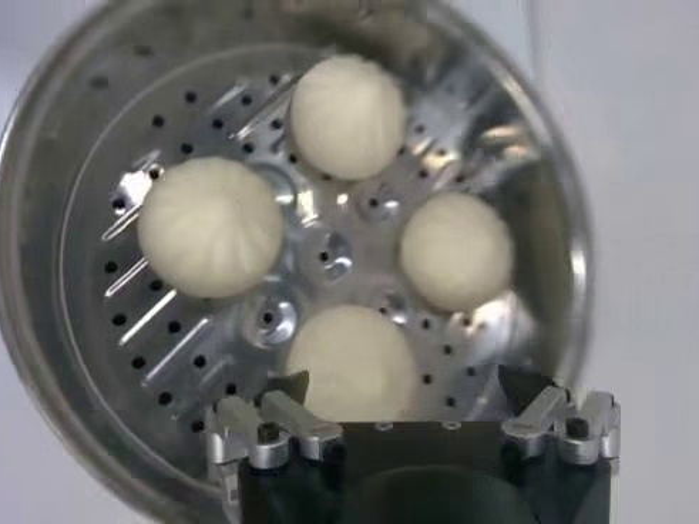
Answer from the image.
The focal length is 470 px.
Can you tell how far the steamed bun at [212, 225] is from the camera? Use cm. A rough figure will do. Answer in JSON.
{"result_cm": 24}

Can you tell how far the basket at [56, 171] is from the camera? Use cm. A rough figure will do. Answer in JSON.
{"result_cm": 23}

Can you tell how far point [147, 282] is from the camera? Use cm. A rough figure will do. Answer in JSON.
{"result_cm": 27}

